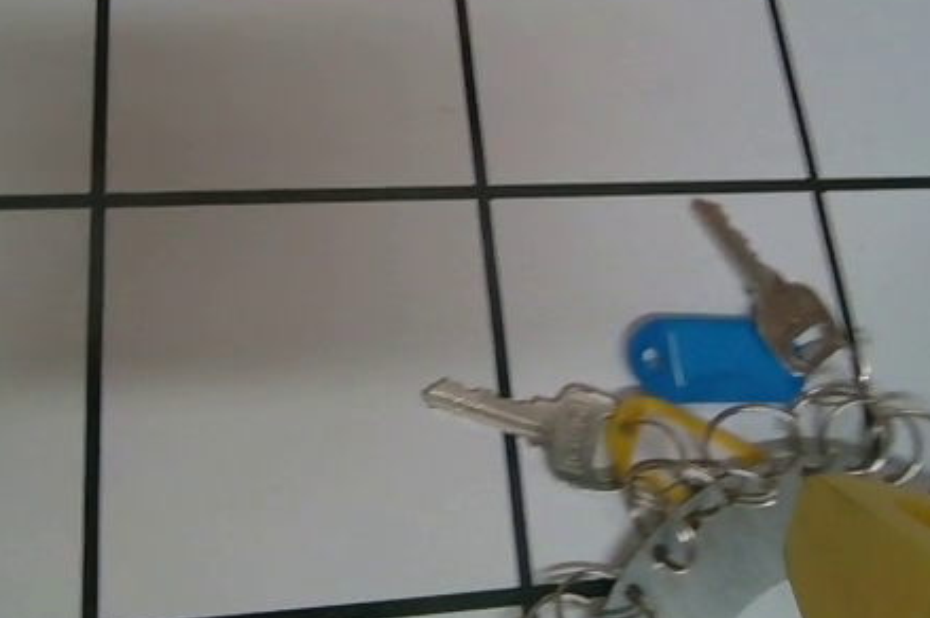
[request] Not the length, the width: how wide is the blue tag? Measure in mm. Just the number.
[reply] 22
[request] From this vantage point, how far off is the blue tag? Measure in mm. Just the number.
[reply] 217
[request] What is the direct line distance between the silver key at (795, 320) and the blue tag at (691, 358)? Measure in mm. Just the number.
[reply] 34
